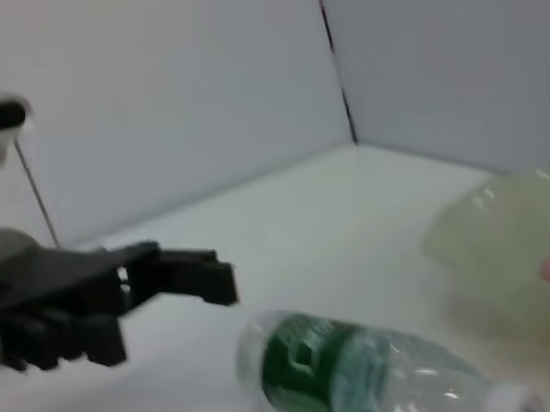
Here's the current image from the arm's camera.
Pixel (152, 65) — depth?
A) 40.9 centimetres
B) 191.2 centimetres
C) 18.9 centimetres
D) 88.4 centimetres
D
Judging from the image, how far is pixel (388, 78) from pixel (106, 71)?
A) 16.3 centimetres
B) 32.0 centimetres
B
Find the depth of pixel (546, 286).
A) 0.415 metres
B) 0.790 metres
A
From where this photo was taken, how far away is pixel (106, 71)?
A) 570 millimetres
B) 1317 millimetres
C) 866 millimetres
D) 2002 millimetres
C
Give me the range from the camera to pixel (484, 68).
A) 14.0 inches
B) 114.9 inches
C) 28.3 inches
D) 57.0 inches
C
